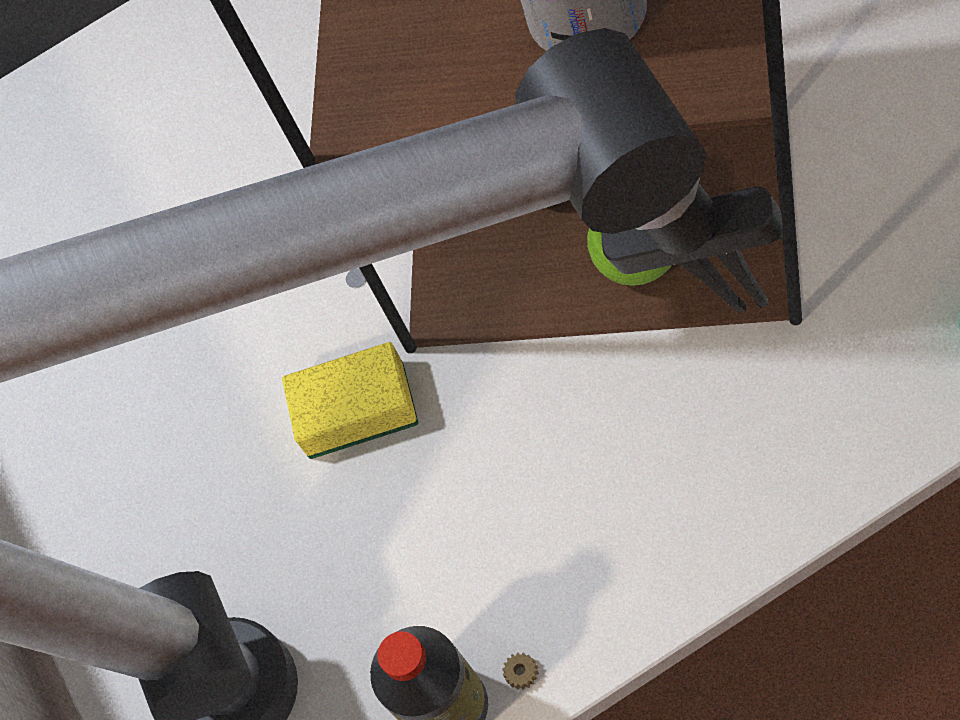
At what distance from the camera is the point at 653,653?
3.940 feet

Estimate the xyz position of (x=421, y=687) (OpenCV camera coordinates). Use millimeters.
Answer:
(-39, 218, 1105)

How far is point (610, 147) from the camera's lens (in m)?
0.824

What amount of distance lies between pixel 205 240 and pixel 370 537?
544 mm

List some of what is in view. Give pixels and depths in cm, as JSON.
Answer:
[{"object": "bottle", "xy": [426, 678], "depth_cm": 110.5}, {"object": "coin", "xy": [355, 278], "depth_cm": 138.9}]

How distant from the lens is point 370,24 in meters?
1.142

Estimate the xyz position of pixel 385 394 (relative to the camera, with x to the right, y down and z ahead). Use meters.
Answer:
(-0.074, 0.027, 1.294)

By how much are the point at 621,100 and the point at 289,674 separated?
0.575m

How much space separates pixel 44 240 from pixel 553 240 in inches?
18.23

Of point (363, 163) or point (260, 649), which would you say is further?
point (260, 649)

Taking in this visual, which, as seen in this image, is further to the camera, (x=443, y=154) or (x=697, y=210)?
(x=697, y=210)

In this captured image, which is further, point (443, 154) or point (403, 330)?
point (403, 330)

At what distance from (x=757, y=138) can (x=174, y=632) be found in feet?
2.044

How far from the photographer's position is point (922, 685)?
1.956 metres

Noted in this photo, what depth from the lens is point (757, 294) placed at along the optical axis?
1.083 meters

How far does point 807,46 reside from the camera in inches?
55.11

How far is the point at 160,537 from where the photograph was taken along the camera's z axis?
132.4 cm

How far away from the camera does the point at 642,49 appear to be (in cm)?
108.6
